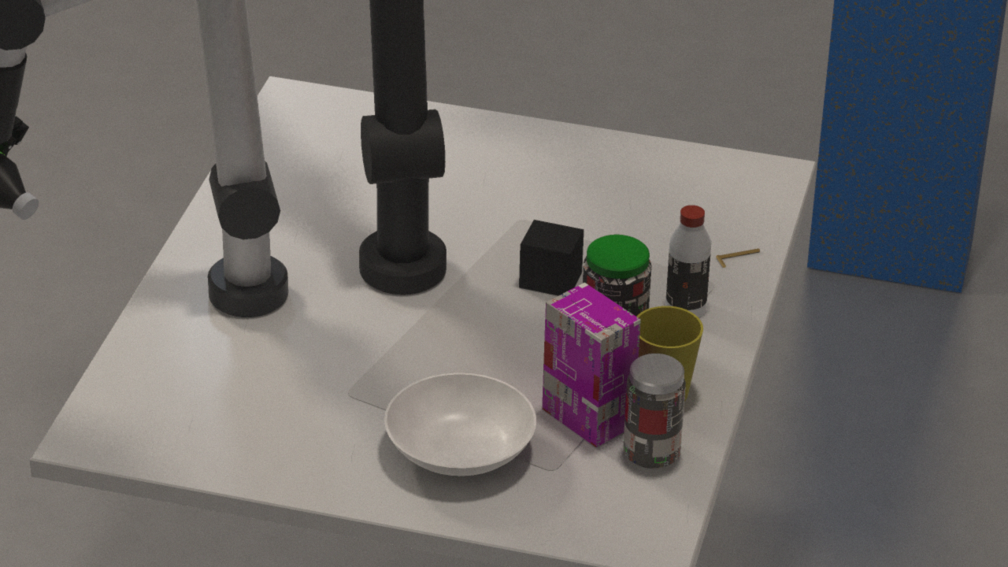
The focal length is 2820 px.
How long is the box at pixel 588,362 please? I need it in metres.
0.18 metres.

Tell me the width of the bottle at pixel 689,262 in the real world. I need it in metres.
About 0.05 metres, judging by the image.

the depth at the box at pixel 588,362? I need it in metres.
3.25 metres.

What distance separates the hex key from the camera? I need it in metres.
I'd estimate 3.62 metres.

